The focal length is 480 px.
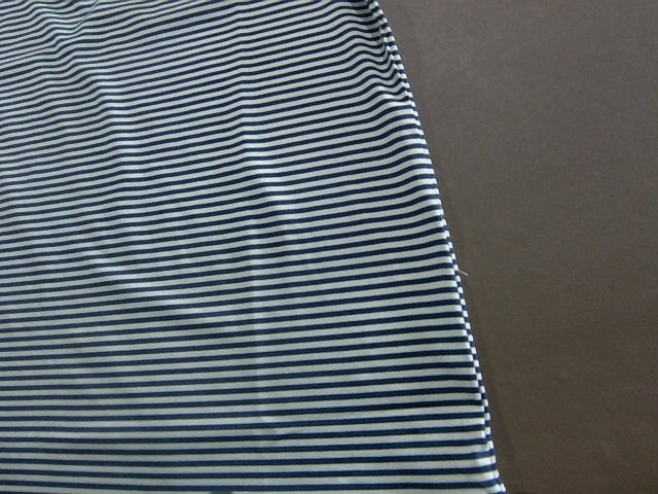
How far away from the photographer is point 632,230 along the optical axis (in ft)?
0.791

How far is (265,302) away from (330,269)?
1.67 inches

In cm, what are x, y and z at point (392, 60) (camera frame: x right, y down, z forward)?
(3.8, -11.3, 29.1)

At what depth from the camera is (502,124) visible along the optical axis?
0.887 feet

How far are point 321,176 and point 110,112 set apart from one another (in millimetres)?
167

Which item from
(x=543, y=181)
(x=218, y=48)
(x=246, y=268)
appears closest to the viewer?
(x=543, y=181)

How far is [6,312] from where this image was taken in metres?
0.316

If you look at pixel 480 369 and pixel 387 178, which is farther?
pixel 387 178

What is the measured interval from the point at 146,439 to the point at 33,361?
9.7cm

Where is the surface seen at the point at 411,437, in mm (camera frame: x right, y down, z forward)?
(41, 96, 238)

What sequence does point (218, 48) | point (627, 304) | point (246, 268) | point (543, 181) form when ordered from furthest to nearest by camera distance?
1. point (218, 48)
2. point (246, 268)
3. point (543, 181)
4. point (627, 304)

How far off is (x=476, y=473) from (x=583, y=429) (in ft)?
0.182

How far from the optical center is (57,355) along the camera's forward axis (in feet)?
0.979

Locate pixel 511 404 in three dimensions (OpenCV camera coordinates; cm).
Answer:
(9.0, 7.9, 23.5)

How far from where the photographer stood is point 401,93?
0.930 ft

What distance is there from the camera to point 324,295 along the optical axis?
0.268 metres

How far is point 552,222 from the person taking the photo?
0.251m

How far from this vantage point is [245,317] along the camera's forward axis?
0.905 ft

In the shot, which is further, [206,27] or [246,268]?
[206,27]

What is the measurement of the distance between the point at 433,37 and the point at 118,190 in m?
0.227

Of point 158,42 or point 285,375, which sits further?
point 158,42

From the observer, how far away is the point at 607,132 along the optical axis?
0.256 meters

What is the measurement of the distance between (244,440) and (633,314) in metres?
0.210
